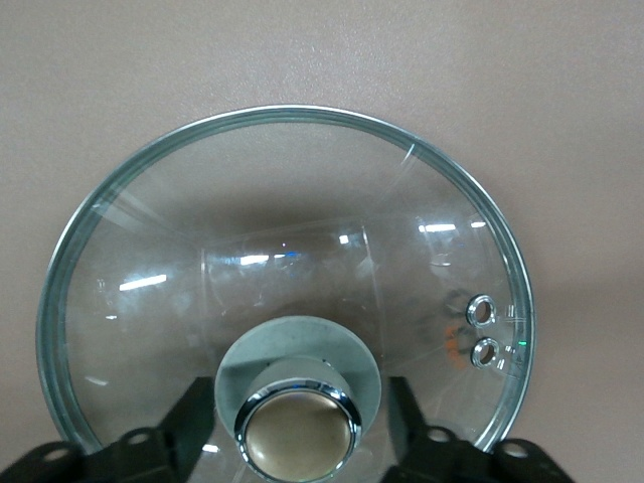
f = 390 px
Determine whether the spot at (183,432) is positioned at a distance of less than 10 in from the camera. Yes
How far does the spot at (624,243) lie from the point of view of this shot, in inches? 7.7 in
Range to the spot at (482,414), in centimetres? 20.9 cm
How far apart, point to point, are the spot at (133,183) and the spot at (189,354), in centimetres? 8.5 cm
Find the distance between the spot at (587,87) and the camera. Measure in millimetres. 178 mm
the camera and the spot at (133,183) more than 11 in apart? No
